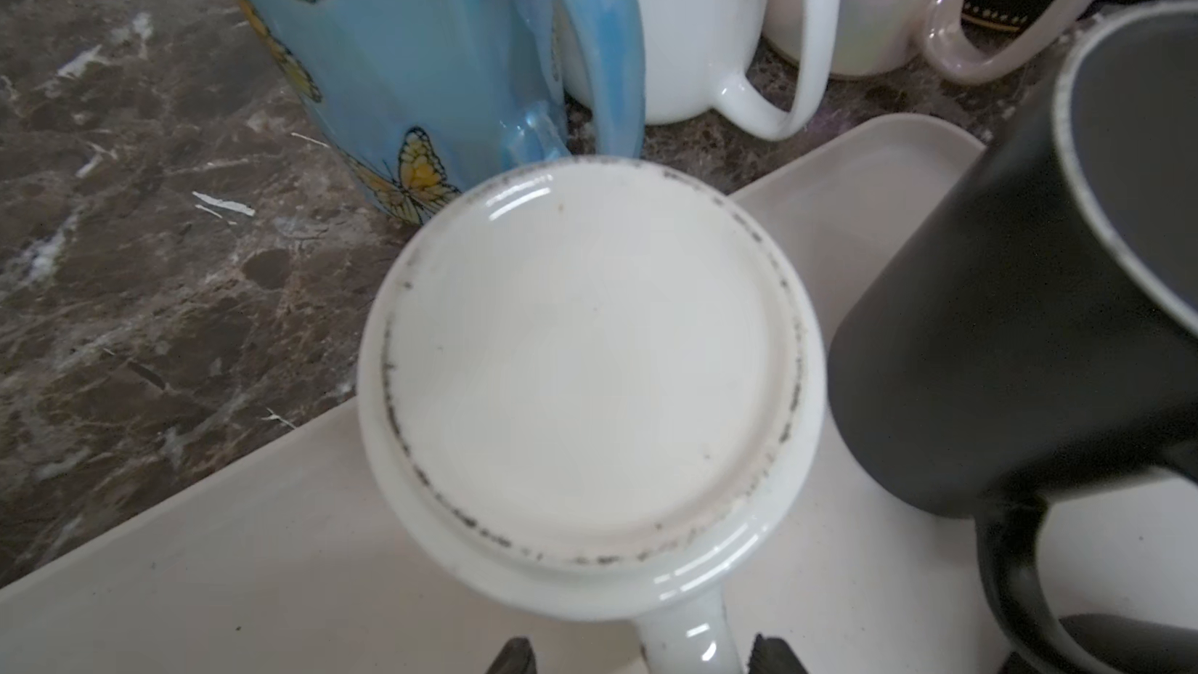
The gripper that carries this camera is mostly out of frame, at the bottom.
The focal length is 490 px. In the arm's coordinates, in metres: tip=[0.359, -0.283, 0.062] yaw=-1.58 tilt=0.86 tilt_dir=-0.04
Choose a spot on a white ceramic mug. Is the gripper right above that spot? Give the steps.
White ceramic mug: at (589, 391)
Going straight down, the gripper lands at: (640, 673)
Error right in the picture ≈ -0.009 m
Error up in the picture ≈ 0.042 m
Picture right, in the arm's axes = (cos(yaw), sin(yaw)) = (cos(-1.58), sin(-1.58)) = (-0.009, -1.000)
Picture up, in the arm's axes = (-sin(yaw), cos(yaw)) = (1.000, -0.009)
Move = error right × picture right + error up × picture up = -0.009 × (-0.009, -1.000) + 0.042 × (1.000, -0.009) = (0.042, 0.009) m
New position = tip + move = (0.359, -0.283) + (0.042, 0.009) = (0.401, -0.274) m
Length of the move = √(0.042² + 0.009²) = 0.043 m
Lined up (within 0.02 m)? 0.043 ≥ 0.02, so no
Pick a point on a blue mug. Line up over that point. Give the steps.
Blue mug: at (411, 43)
Going straight down, the gripper lands at: (640, 673)
Error right in the picture ≈ -0.058 m
Error up in the picture ≈ 0.135 m
Picture right, in the arm's axes = (cos(yaw), sin(yaw)) = (cos(-1.58), sin(-1.58)) = (-0.009, -1.000)
Picture up, in the arm's axes = (-sin(yaw), cos(yaw)) = (1.000, -0.009)
Move = error right × picture right + error up × picture up = -0.058 × (-0.009, -1.000) + 0.135 × (1.000, -0.009) = (0.136, 0.057) m
New position = tip + move = (0.359, -0.283) + (0.136, 0.057) = (0.495, -0.226) m
Length of the move = √(0.136² + 0.057²) = 0.147 m
Lined up before the move (within 0.02 m)? 0.147 ≥ 0.02, so no
